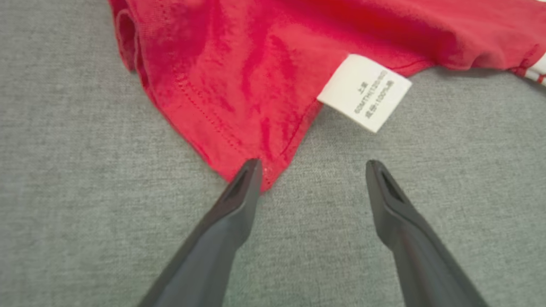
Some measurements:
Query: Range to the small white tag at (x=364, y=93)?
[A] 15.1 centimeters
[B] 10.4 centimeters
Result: B
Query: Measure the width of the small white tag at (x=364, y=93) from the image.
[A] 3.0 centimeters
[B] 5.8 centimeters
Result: A
